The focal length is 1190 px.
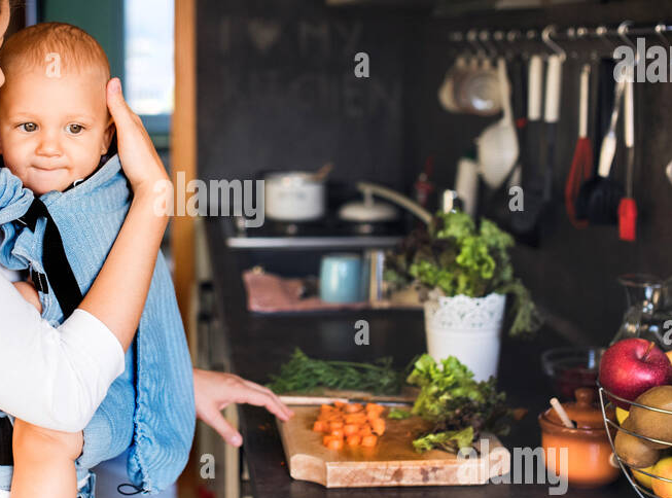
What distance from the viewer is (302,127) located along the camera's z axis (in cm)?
403

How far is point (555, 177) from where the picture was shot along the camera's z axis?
2461 mm

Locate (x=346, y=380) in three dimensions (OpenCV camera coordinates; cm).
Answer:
(2, 21, 191)

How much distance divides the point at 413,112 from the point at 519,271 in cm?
124

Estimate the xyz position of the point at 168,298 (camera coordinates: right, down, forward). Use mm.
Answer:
(-195, 58, 1374)

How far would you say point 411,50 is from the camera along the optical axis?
3.95m

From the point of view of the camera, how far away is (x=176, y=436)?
4.53ft

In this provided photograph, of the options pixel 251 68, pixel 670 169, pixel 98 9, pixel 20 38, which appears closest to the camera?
pixel 20 38

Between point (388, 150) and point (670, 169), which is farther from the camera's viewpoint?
point (388, 150)

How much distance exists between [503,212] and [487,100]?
0.27 metres

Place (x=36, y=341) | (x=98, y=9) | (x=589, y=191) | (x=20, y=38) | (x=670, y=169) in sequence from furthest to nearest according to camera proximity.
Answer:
(x=98, y=9) > (x=589, y=191) > (x=670, y=169) > (x=20, y=38) > (x=36, y=341)

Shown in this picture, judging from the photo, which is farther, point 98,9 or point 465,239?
point 98,9

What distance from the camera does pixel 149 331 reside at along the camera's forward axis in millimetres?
1360

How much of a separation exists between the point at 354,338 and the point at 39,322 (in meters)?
1.40

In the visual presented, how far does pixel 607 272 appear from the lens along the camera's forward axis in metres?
2.16

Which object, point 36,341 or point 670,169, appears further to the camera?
point 670,169

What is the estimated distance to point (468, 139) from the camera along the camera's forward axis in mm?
3220

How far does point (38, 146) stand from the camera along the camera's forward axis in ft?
4.32

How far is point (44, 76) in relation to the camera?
4.25 ft

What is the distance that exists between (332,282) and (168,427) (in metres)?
1.37

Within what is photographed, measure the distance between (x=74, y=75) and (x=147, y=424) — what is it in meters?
0.41

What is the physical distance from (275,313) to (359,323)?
0.23 metres

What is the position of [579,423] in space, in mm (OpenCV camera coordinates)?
(304, 219, 1533)
